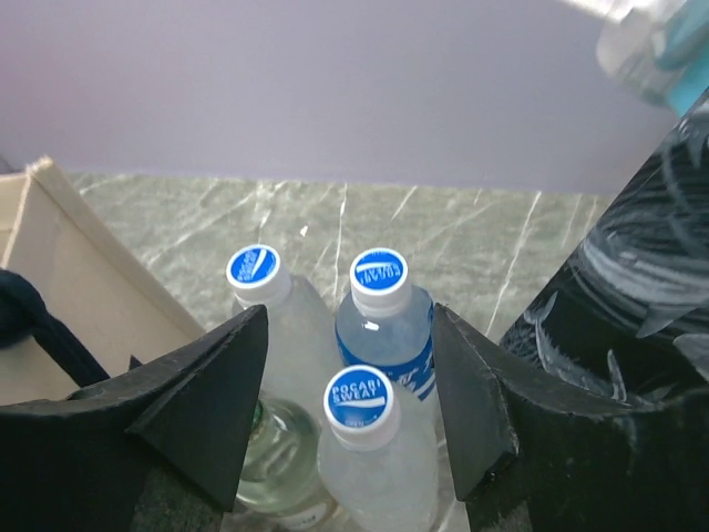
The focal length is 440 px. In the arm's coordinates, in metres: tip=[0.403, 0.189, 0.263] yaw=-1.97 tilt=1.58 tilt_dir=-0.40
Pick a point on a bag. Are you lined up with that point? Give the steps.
Bag: at (94, 287)
Spot straight below the gripper: (366, 375)
Error right in the image ≈ -0.146 m
Error up in the image ≈ 0.057 m
Image right, in the arm's axes = (cos(yaw), sin(yaw)) = (cos(-1.97), sin(-1.97)) = (-0.389, -0.921)
Image up, in the arm's axes = (-sin(yaw), cos(yaw)) = (0.921, -0.389)
Move = error right × image right + error up × image up = -0.146 × (-0.389, -0.921) + 0.057 × (0.921, -0.389) = (0.109, 0.112) m
Target = tip + move = (0.403, 0.189) + (0.109, 0.112) = (0.512, 0.301) m
Length of the move = √(0.109² + 0.112²) = 0.156 m
Lined up (within 0.02 m)? 0.156 ≥ 0.02, so no
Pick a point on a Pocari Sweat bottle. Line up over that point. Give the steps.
Pocari Sweat bottle: at (378, 453)
Spot straight below the gripper: (366, 375)
Error right in the image ≈ 0.000 m
Error up in the image ≈ -0.023 m
Image right, in the arm's axes = (cos(yaw), sin(yaw)) = (cos(-1.97), sin(-1.97)) = (-0.389, -0.921)
Image up, in the arm's axes = (-sin(yaw), cos(yaw)) = (0.921, -0.389)
Move = error right × image right + error up × image up = 0.000 × (-0.389, -0.921) + (-0.023) × (0.921, -0.389) = (-0.021, 0.009) m
Target = tip + move = (0.403, 0.189) + (-0.021, 0.009) = (0.382, 0.198) m
Length of the move = √((-0.021)² + 0.009²) = 0.023 m
Lined up to begin with (within 0.02 m)? 0.023 ≥ 0.02, so no
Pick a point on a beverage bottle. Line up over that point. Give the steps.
Beverage bottle: at (384, 315)
Spot straight below the gripper: (366, 375)
Error right in the image ≈ 0.006 m
Error up in the image ≈ 0.042 m
Image right, in the arm's axes = (cos(yaw), sin(yaw)) = (cos(-1.97), sin(-1.97)) = (-0.389, -0.921)
Image up, in the arm's axes = (-sin(yaw), cos(yaw)) = (0.921, -0.389)
Move = error right × image right + error up × image up = 0.006 × (-0.389, -0.921) + 0.042 × (0.921, -0.389) = (0.036, -0.022) m
Target = tip + move = (0.403, 0.189) + (0.036, -0.022) = (0.439, 0.167) m
Length of the move = √(0.036² + (-0.022)²) = 0.042 m
Lined up to begin with (within 0.02 m)? 0.042 ≥ 0.02, so no
